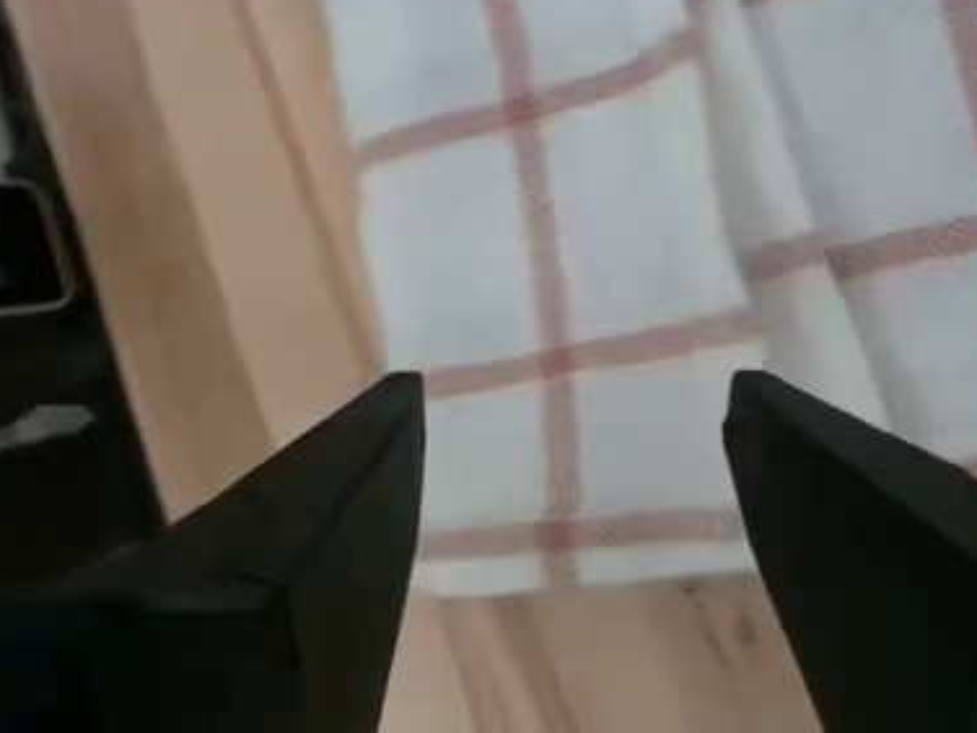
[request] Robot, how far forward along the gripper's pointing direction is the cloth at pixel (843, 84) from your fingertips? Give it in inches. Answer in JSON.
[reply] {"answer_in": 3}
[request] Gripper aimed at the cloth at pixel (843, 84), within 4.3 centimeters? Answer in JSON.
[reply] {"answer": false}
